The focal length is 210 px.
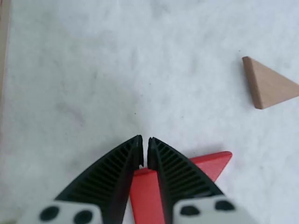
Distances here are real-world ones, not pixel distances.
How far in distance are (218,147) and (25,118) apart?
11.8 centimetres

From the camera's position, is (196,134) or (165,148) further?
(196,134)

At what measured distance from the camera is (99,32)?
0.123 m

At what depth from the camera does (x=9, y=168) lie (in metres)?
0.124

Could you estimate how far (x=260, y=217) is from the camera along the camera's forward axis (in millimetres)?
143

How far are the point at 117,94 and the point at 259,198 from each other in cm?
11.7

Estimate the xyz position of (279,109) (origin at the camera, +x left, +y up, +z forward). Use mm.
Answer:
(-81, 1, 138)

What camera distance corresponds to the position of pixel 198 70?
0.130m

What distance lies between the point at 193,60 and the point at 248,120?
53 mm

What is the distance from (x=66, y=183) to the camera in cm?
12.8

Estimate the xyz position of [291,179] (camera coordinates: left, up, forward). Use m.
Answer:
(-0.093, -0.046, 0.143)

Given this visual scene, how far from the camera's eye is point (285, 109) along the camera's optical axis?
0.453ft

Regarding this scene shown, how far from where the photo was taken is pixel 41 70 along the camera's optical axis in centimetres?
12.1

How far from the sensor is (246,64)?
0.425ft

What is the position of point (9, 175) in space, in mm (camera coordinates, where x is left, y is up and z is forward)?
(86, -37, 124)

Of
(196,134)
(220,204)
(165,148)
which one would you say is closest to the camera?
(220,204)

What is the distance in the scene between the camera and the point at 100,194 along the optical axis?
0.085 metres

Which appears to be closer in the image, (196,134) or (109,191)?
(109,191)

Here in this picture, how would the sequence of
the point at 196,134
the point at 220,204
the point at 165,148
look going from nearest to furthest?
the point at 220,204 → the point at 165,148 → the point at 196,134

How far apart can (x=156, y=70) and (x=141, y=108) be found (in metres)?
0.024

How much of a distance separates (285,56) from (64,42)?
0.446 ft

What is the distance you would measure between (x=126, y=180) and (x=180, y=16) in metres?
0.098

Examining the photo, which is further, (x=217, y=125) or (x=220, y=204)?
(x=217, y=125)
